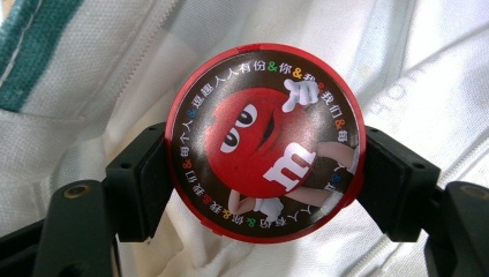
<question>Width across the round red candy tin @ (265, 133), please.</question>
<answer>5.8 cm</answer>
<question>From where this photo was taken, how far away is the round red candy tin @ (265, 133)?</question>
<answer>7.2 cm</answer>
